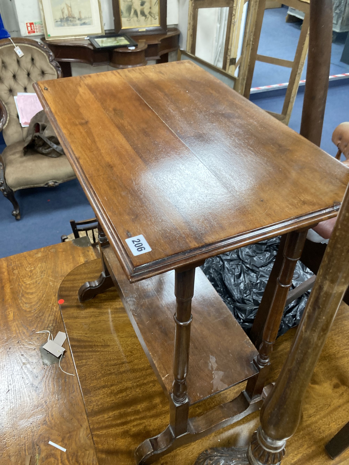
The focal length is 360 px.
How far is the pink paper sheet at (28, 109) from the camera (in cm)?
268.8
